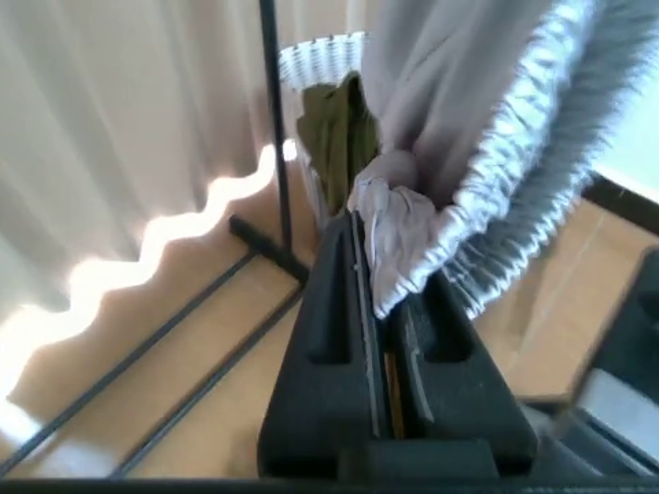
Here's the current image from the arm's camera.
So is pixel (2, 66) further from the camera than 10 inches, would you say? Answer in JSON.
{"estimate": true}

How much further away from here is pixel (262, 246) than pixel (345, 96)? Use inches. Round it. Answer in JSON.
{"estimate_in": 16}

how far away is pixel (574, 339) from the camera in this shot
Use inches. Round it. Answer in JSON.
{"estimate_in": 39}

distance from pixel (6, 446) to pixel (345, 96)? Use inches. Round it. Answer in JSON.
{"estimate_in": 34}

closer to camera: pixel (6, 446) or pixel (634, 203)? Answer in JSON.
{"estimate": "pixel (6, 446)"}

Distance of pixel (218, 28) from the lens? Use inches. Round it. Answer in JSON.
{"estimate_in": 36}

